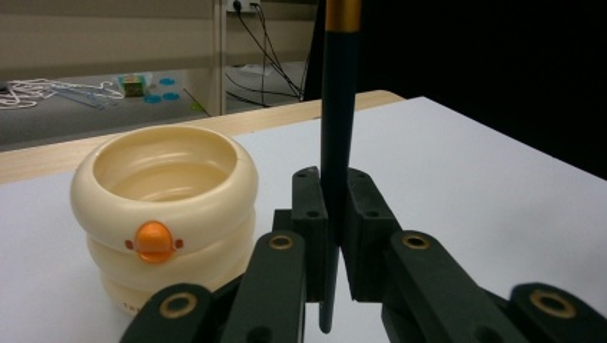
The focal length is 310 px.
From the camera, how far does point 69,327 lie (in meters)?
0.19

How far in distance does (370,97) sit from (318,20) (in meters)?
0.86

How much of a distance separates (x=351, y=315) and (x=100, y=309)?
0.555 ft

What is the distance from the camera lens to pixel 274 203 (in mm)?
309

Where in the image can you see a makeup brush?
(338, 122)

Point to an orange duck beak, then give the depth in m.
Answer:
(155, 239), 0.146 m

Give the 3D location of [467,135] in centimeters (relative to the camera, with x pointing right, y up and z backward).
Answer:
(27.3, 6.1, -51.5)

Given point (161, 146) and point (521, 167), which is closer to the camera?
point (161, 146)

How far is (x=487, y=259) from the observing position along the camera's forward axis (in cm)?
28.9

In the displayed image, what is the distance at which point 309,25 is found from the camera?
1706mm

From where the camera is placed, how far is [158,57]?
4.640ft

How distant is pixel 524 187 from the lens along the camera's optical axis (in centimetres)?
40.2

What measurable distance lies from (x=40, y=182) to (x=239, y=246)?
0.23m

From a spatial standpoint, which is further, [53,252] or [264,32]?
[264,32]

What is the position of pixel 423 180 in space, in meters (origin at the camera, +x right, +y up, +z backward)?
(0.147, -0.011, -0.382)

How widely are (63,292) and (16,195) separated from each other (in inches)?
5.08

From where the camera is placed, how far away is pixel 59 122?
5.075 ft

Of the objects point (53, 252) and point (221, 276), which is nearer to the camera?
point (221, 276)

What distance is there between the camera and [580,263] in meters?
0.30
